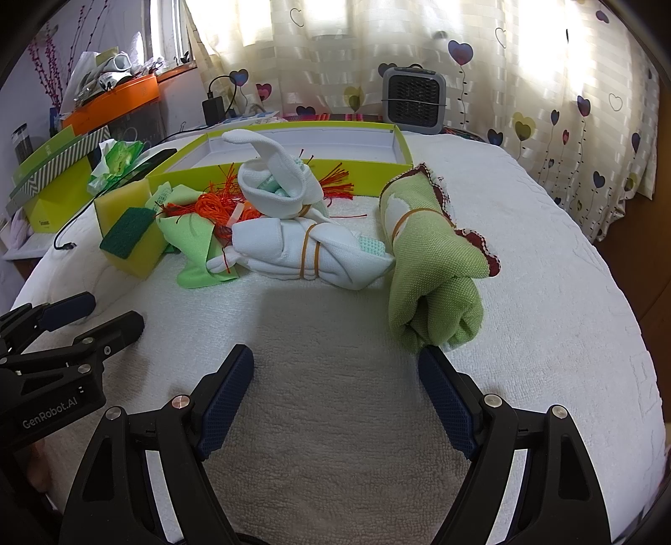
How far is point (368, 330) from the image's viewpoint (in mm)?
128

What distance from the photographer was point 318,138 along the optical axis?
30.8 centimetres

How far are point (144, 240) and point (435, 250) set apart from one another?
18.6 cm

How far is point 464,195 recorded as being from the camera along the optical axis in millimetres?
226

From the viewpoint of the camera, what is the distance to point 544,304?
132 mm

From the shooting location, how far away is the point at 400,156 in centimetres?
24.7

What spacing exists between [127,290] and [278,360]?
137 mm

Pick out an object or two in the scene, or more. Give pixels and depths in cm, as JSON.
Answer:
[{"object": "rolled green towel", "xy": [432, 289], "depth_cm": 9.3}]

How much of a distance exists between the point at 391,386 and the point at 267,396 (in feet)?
0.183

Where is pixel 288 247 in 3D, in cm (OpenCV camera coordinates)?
(-2.3, -1.7, 12.9)

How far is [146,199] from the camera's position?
0.193 meters

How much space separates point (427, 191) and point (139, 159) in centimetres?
55.3

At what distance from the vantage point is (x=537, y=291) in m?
0.140

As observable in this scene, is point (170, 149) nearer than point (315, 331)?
No

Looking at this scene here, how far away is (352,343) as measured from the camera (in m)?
0.123

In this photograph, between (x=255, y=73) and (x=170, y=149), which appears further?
(x=255, y=73)

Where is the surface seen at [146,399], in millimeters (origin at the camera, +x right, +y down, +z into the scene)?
(-97, 62, 97)

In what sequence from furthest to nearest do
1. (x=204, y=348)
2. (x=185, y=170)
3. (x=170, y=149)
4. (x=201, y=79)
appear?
(x=201, y=79), (x=170, y=149), (x=185, y=170), (x=204, y=348)
